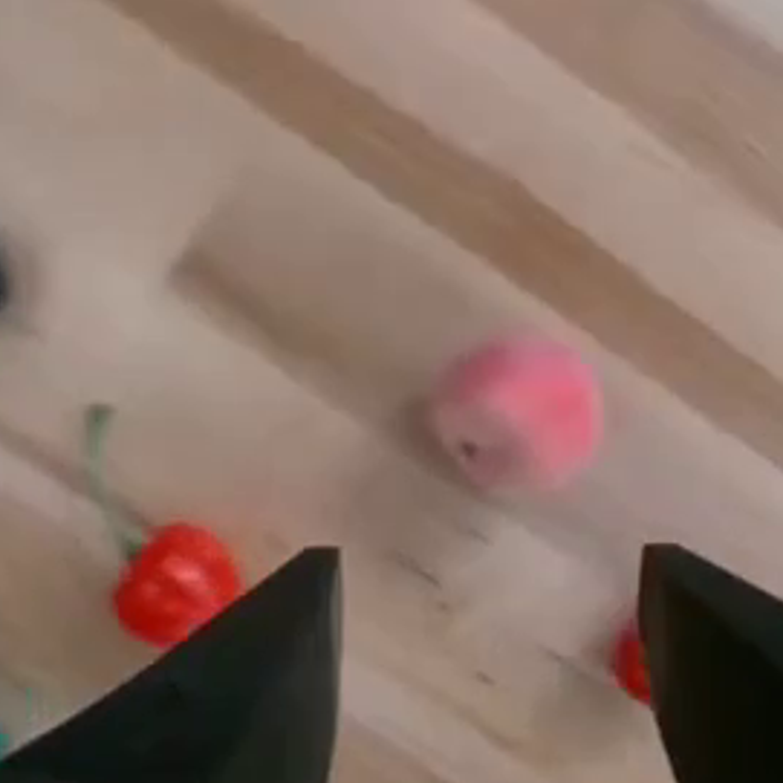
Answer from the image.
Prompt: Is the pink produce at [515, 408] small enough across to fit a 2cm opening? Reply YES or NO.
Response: NO.

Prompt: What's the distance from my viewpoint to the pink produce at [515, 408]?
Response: 201mm, roughly.

